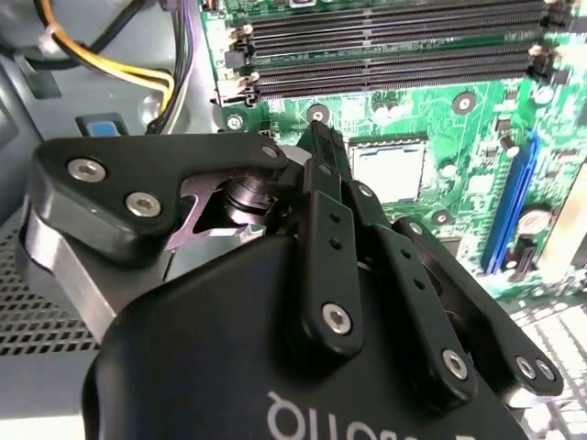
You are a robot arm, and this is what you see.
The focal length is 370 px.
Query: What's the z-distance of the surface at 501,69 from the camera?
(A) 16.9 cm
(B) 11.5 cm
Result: A
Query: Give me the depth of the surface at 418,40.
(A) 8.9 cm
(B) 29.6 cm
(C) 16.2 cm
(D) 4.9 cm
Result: C
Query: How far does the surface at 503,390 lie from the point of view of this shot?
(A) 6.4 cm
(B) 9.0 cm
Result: B
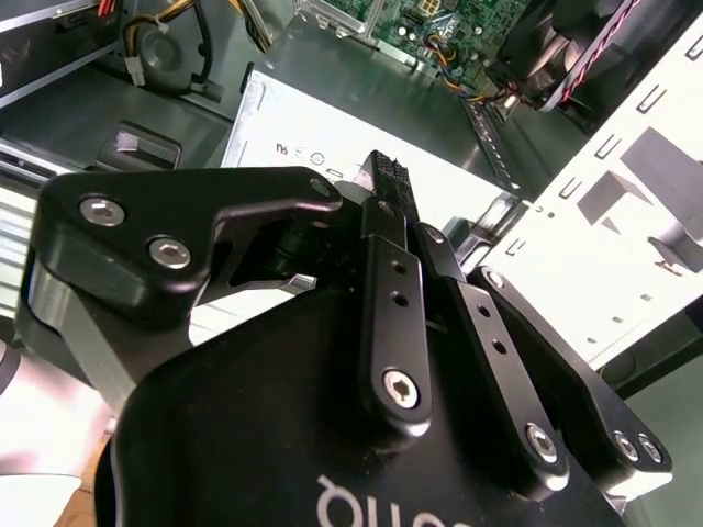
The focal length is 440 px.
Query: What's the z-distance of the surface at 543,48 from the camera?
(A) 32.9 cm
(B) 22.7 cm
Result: B
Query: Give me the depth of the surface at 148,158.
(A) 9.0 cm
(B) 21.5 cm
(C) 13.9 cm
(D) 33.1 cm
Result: B
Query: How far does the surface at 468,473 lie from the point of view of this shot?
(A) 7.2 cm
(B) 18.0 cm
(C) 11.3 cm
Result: A
